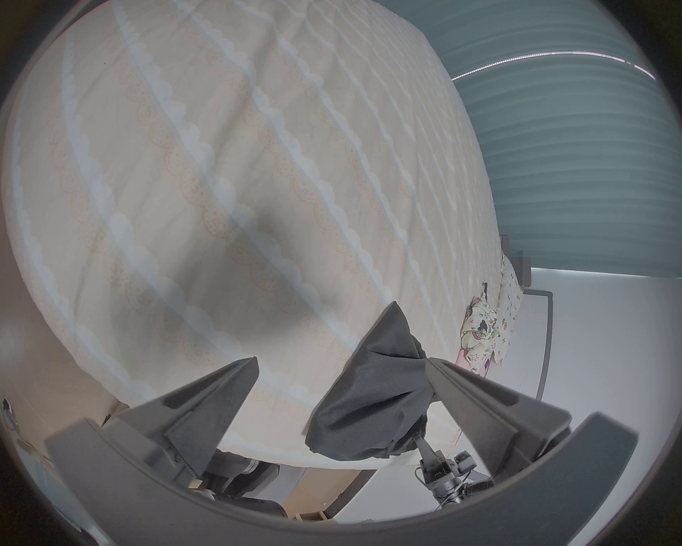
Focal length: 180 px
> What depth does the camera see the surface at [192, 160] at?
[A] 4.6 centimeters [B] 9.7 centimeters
B
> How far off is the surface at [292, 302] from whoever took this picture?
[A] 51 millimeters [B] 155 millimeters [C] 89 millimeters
B
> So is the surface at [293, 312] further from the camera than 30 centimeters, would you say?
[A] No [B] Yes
A
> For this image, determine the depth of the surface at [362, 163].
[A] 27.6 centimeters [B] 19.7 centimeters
B
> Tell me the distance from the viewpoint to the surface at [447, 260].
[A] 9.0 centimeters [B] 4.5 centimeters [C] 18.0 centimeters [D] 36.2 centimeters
D
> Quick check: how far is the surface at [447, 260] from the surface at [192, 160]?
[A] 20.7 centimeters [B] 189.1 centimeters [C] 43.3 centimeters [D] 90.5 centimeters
C
